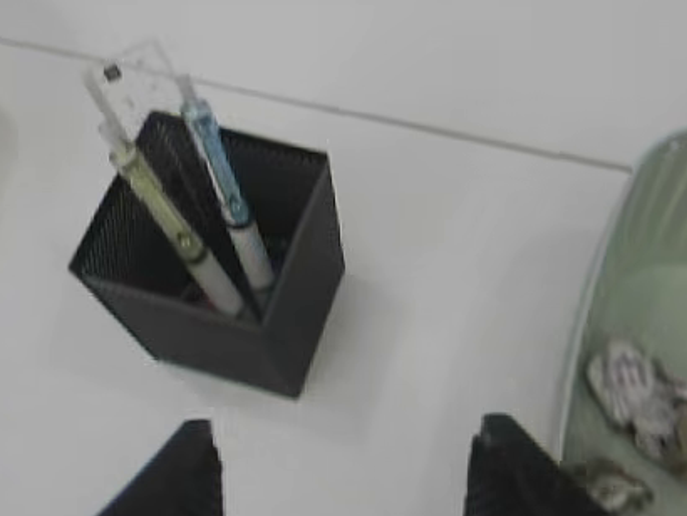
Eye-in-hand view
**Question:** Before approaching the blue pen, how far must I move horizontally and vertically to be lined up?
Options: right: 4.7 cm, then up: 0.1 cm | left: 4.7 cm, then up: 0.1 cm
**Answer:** left: 4.7 cm, then up: 0.1 cm

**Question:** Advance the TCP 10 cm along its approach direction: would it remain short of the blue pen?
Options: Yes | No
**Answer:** Yes

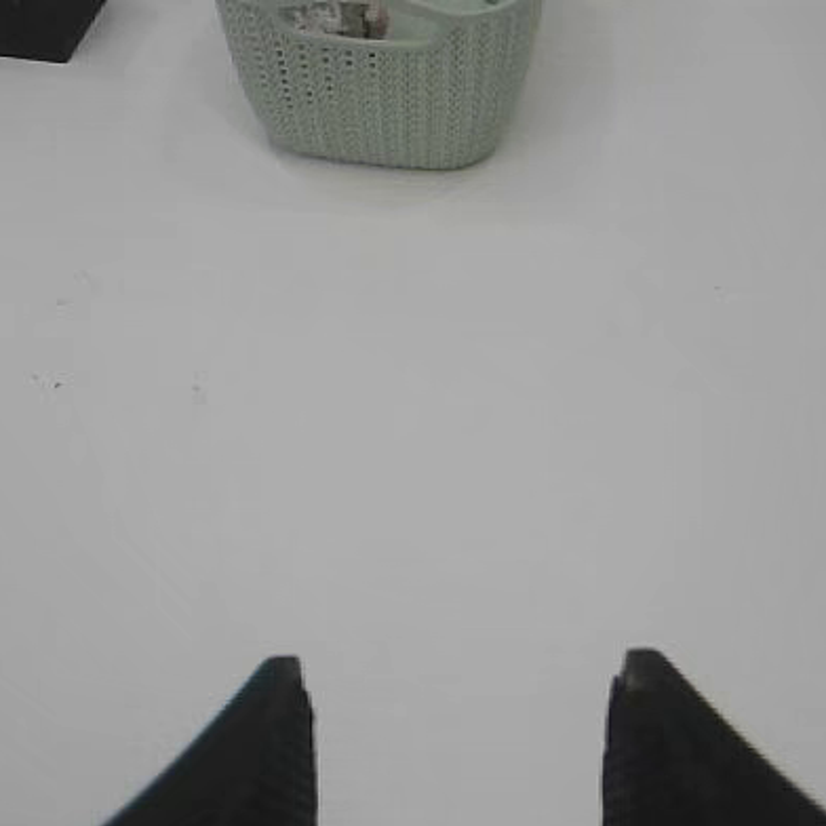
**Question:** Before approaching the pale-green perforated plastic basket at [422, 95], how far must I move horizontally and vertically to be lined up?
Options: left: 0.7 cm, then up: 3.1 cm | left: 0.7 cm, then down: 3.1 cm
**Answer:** left: 0.7 cm, then up: 3.1 cm

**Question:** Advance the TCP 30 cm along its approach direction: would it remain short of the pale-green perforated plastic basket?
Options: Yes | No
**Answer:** Yes

